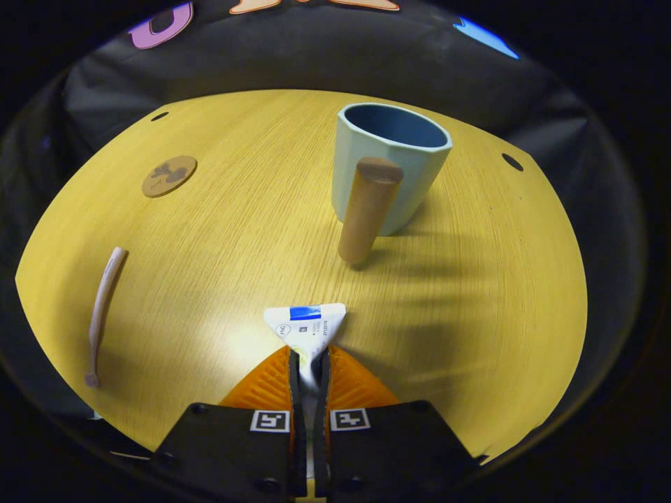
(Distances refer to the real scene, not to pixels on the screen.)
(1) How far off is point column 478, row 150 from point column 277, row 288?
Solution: About 16.4 inches.
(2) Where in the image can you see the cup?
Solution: column 358, row 149
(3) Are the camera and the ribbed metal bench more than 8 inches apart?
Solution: Not found.
